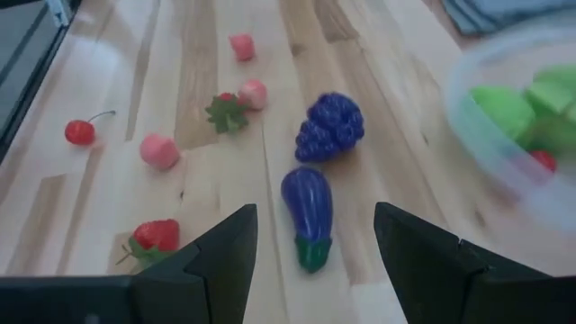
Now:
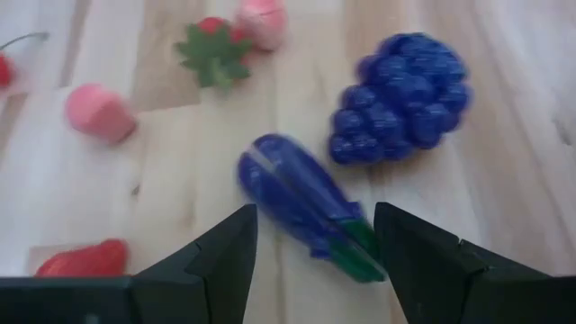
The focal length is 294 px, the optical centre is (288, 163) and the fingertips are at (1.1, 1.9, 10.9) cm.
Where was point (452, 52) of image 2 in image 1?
[350, 99]
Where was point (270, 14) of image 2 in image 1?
[258, 89]
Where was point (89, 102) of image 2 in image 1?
[156, 142]
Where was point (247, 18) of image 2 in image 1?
[245, 92]
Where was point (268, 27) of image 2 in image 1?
[258, 96]
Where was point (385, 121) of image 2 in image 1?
[321, 134]
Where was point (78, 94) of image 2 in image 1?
[149, 139]
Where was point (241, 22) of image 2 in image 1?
[242, 94]
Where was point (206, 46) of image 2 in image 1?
[223, 108]
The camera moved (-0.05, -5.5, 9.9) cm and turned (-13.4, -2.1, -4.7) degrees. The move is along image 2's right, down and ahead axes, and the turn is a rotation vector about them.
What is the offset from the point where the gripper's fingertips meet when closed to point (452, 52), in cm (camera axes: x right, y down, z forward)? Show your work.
Same point in image 1: (350, 99)
Lens distortion: small
Without the rotation = (350, 99) rotated by (13.4, 2.1, 4.7) degrees = (376, 27)
Disparity in x = 376 - 452 = -76 px
Pixels from centre = 376 - 288 = 88 px
Depth = (focal length × move right - pixels from centre × move ahead) / disparity = (294 × (-0.05) - 88 × 9.9) / (-76) = (-14.7 - 871.2) / (-76) = -885.9 / (-76) = 11.7 cm
Right of the camera = (x - centre x) × depth / focal length = (452 - 288) × 11.7 / 294 = 6.5 cm
Down from the camera = (y - centre y) × depth / focal length = (52 - 163) × 11.7 / 294 = -4.4 cm
From the fingertips = (right, down, depth) - fingertips = (6.5, -4.4, 11.7) - (1.1, 1.9, 10.9) = (5.4, -6.3, 0.8) cm
Would closing now pinch that exact spot? no
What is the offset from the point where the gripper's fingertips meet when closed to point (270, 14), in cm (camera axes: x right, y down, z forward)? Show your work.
Same point in image 1: (258, 89)
Lens distortion: small
Without the rotation = (258, 89) rotated by (13.4, 2.1, 4.7) degrees = (276, 8)
Disparity in x = 276 - 270 = 6 px, too small to triangulate
Depth ≈ 16.3 cm
Right of the camera = (x - centre x) × depth / focal length = (270 - 288) × 16.3 / 294 = -1.0 cm
Down from the camera = (y - centre y) × depth / focal length = (14 - 163) × 16.3 / 294 = -8.3 cm
From the fingertips = (right, down, depth) - fingertips = (-1.0, -8.3, 16.3) - (1.1, 1.9, 10.9) = (-2.1, -10.2, 5.4) cm
Would closing now pinch that exact spot? no
